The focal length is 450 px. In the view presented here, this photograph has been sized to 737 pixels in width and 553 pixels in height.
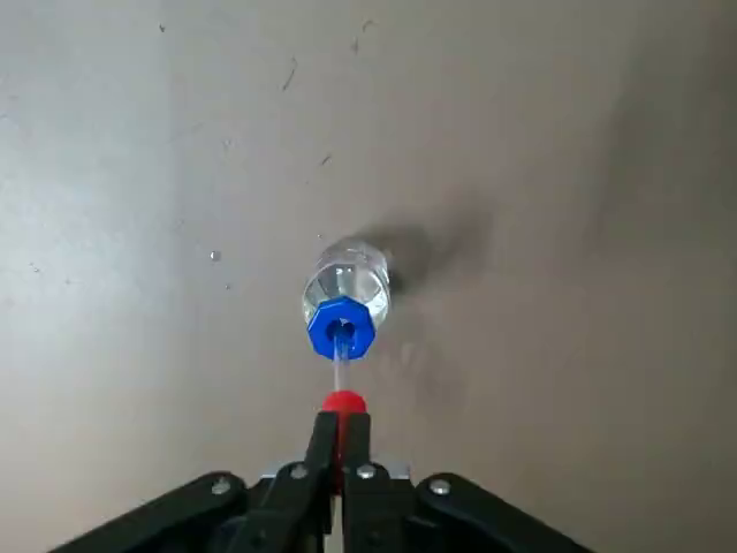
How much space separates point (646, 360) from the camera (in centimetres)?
36.8

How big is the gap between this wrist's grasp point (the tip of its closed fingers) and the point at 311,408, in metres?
0.237

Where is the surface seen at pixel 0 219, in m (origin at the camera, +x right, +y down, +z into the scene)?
(-0.273, -0.044, 0.327)

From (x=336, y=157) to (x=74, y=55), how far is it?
0.184 m

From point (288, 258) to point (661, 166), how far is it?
0.279 m

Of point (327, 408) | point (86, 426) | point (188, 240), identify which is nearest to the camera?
point (327, 408)

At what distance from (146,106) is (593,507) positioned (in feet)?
1.670

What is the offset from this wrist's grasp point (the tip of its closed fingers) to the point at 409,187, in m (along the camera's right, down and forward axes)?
(0.037, -0.120, 0.165)

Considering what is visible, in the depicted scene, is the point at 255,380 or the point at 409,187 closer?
the point at 409,187

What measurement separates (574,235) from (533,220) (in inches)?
1.33

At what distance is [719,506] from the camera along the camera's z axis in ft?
1.377

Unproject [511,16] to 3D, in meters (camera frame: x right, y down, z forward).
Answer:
(0.091, -0.169, 0.285)

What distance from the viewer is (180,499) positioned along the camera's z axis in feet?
0.322

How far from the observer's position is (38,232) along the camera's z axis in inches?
13.00

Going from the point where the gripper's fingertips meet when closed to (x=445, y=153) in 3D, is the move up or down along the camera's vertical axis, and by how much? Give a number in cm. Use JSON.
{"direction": "up", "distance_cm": 14.2}

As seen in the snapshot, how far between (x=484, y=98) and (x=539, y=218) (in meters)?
0.095

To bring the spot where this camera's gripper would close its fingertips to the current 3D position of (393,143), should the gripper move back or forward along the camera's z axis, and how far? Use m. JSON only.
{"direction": "forward", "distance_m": 0.155}

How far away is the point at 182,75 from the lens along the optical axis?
29.6 cm

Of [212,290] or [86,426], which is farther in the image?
[86,426]

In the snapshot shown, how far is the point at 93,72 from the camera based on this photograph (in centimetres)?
29.5

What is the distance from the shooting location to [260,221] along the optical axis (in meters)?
0.329

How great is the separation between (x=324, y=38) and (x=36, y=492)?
0.469 meters

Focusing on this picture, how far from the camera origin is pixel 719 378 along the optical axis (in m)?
0.374

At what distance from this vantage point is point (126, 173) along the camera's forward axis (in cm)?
31.7

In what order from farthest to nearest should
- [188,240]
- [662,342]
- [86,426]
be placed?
1. [86,426]
2. [662,342]
3. [188,240]

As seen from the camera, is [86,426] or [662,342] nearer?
[662,342]

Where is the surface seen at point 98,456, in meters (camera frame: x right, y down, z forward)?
(-0.245, 0.161, 0.399)
